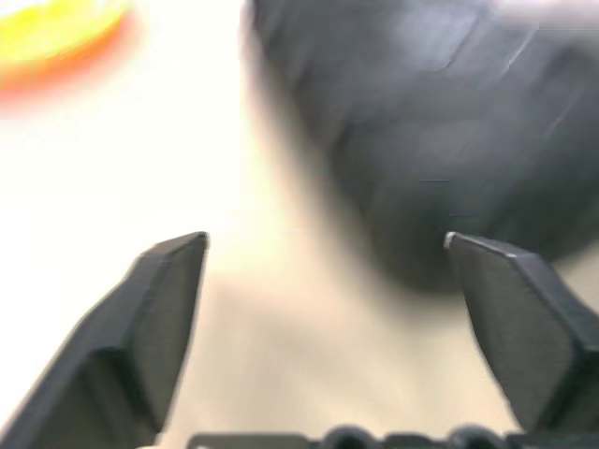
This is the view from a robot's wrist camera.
How far from the camera would you say the spot at pixel (557, 290) is, in centimeters? Number only.
6.7
How far into the scene is the spot at pixel (311, 372), counting from the camera, in centimeters? Number only.
12.6
the spot at pixel (562, 391) vs the spot at pixel (317, 360), which is further away
spot at pixel (317, 360)
Give me the depth of the spot at pixel (121, 284). Give it in centimeters. Number only.
7.0
